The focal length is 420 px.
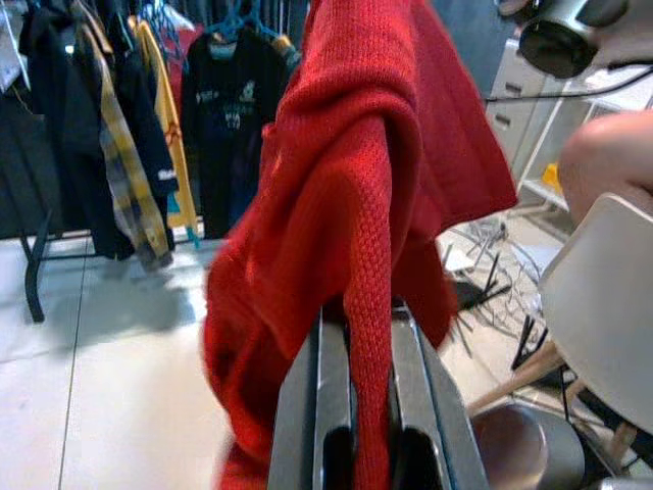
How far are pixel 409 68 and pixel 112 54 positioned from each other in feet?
3.69

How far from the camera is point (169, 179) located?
1103 mm

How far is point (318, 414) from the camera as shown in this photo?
2.57 inches

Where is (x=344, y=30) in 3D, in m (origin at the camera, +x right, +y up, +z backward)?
(0.004, 0.054, -0.103)

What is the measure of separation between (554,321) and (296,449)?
0.81 m

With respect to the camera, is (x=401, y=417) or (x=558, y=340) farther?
(x=558, y=340)

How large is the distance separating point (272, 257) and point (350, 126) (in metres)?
0.04

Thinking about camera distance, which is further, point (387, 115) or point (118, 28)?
point (118, 28)

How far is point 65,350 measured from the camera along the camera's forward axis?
3.607 feet

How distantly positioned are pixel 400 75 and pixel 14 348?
1.34 m

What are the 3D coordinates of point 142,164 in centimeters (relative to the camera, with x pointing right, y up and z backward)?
(-49.4, 21.0, -109.1)

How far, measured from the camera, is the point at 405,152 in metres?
0.10

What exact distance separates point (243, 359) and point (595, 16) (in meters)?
0.34

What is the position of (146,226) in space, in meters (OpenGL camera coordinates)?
(-0.510, 0.050, -1.152)

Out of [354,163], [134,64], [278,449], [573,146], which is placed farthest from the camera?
[134,64]

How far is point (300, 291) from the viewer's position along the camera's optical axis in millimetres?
105

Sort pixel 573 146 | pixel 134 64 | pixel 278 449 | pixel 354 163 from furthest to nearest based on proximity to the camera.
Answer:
1. pixel 134 64
2. pixel 573 146
3. pixel 354 163
4. pixel 278 449

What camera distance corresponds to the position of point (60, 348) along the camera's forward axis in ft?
3.62

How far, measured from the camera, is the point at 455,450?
62 millimetres

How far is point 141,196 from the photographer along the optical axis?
1115mm

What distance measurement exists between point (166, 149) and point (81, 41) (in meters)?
0.29

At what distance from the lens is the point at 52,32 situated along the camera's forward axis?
917 mm

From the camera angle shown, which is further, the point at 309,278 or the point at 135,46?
the point at 135,46
